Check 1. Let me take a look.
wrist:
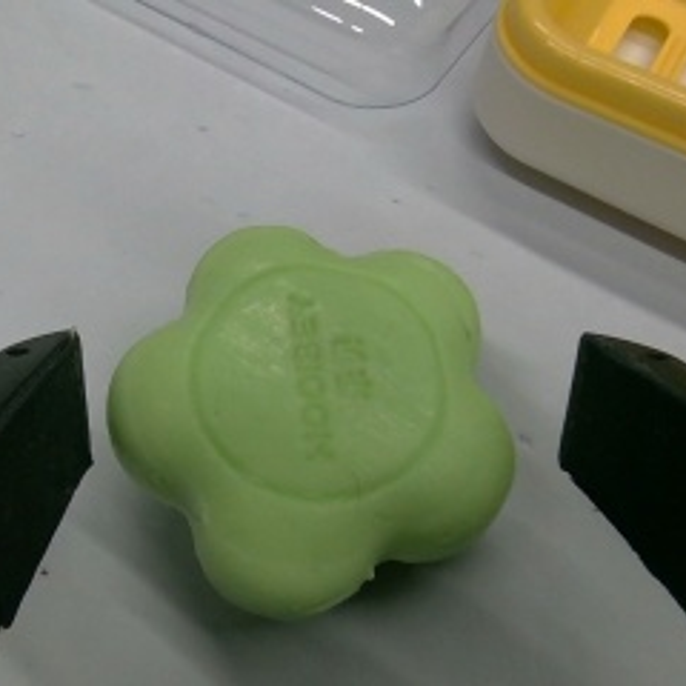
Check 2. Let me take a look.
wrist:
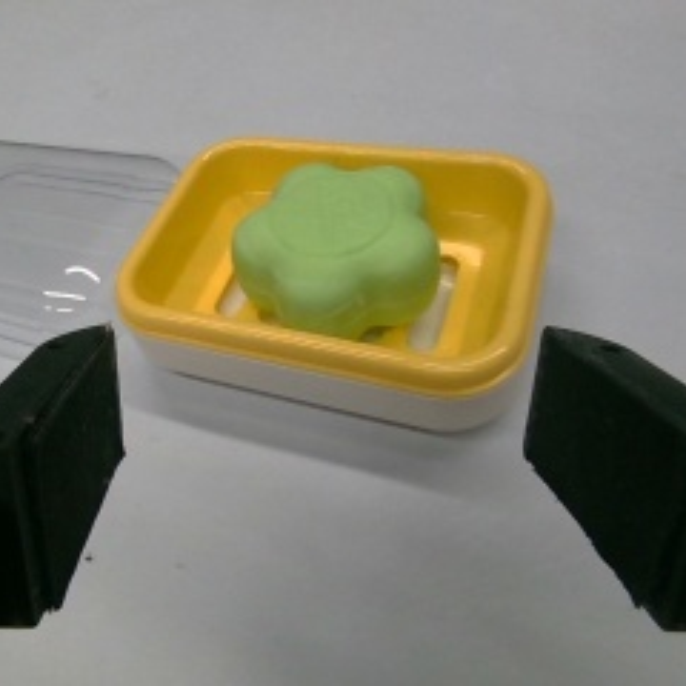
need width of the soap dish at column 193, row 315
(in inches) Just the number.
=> 5.1
